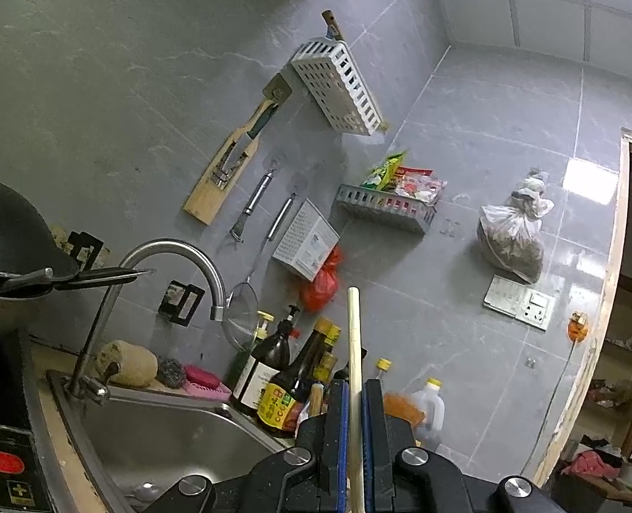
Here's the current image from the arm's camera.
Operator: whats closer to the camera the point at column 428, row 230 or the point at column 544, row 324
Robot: the point at column 544, row 324
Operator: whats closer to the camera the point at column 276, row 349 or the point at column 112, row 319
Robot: the point at column 112, row 319
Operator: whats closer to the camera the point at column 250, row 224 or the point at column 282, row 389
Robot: the point at column 282, row 389
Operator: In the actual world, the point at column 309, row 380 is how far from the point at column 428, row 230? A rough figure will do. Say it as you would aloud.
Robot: twenty inches
